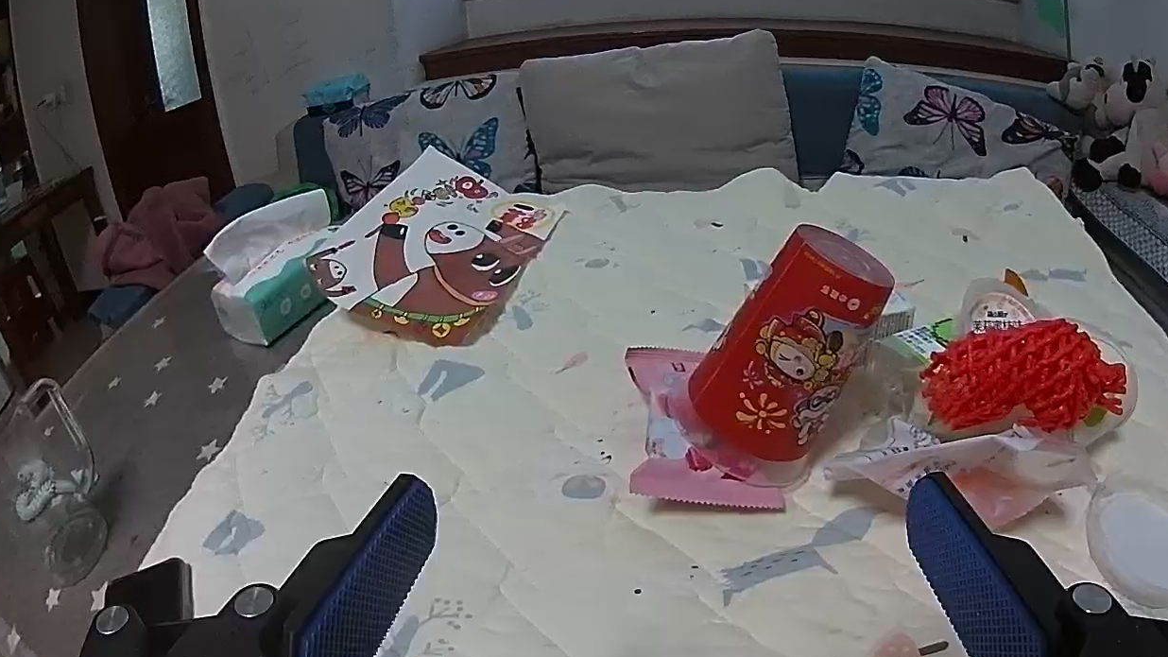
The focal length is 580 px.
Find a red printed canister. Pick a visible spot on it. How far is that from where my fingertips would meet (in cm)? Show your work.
Where the fingertips would meet: at (664, 466), depth ~ 13.1 cm
Red printed canister: at (780, 365), depth ~ 26.8 cm
Forward = object depth - fingertip depth = 26.8 - 13.1 = 13.7 cm
Right of the fingertips ~ 5.4 cm
Down from the fingertips ~ -1.1 cm
Straight-line distance = sqrt(forward**2 + right**2 + down**2) = sqrt(13.7**2 + 5.4**2 + (-1.1)**2) = 14.8 cm
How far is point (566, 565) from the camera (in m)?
0.268
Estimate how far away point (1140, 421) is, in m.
0.309
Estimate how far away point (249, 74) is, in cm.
141.4
